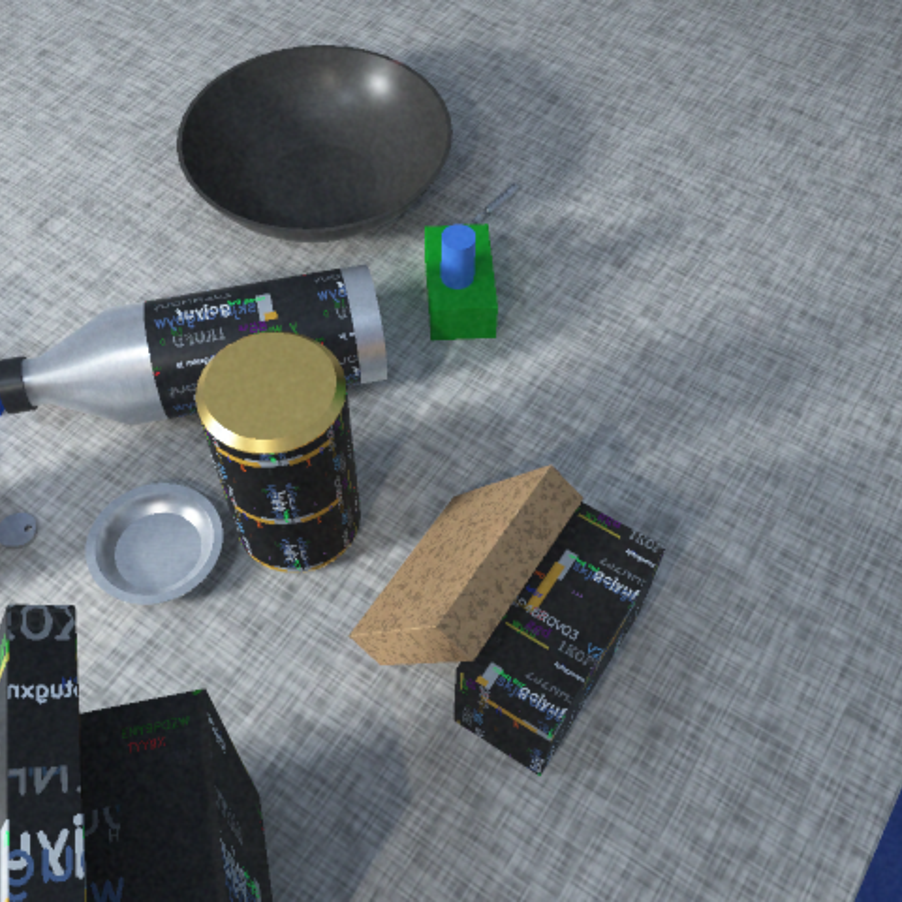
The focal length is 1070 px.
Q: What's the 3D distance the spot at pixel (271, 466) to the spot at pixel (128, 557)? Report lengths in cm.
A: 13.7
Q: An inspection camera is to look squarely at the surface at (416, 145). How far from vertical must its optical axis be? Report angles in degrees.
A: 45
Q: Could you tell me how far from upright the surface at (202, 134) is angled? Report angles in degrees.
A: 32
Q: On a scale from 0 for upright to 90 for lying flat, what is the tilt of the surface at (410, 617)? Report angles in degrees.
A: 34
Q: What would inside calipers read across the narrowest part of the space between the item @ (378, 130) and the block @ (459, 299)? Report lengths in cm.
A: 1.5
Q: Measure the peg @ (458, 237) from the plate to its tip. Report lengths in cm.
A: 3.3
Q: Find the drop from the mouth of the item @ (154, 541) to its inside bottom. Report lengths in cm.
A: 0.9
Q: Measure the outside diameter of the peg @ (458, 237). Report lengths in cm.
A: 1.9
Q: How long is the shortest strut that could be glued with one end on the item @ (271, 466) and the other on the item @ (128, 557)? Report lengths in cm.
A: 0.6
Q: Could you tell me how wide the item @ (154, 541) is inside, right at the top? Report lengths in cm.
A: 6.0
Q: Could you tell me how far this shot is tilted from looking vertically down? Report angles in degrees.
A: 33
